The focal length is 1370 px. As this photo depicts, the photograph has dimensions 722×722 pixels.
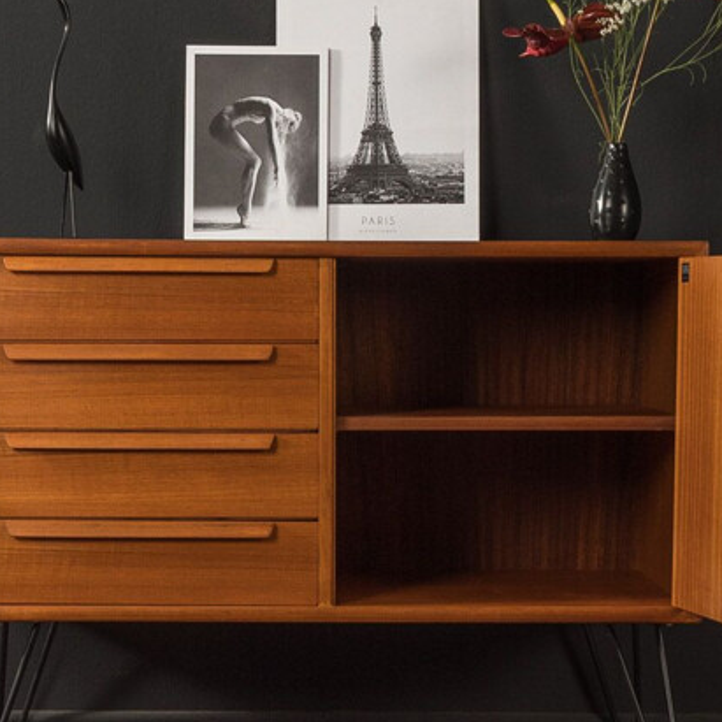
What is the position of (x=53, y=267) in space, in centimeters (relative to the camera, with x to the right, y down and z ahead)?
(-57, -17, 253)

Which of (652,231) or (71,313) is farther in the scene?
(652,231)

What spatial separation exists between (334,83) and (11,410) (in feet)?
3.28

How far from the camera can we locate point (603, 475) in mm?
3017

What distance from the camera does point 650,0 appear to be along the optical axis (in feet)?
9.76

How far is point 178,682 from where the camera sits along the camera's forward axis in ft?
9.98

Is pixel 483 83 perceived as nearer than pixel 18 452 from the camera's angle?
No

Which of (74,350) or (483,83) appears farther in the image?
(483,83)

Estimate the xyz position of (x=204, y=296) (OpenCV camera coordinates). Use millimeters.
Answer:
(-290, -121, 2546)

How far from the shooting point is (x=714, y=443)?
2511 mm

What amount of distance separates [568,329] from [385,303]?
1.32 ft

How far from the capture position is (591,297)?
9.85ft

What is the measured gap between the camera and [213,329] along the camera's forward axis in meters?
2.55

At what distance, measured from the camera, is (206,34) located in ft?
9.83

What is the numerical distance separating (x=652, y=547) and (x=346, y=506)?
658mm

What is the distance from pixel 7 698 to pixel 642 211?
5.68 feet

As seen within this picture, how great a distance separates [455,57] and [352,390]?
2.47ft

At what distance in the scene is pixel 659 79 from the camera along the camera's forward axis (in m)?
3.02

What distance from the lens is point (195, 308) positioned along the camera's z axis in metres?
2.55

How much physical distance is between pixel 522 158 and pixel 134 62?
0.87 meters

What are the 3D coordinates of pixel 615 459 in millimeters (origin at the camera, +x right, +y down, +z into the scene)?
(558, 216, 3018)
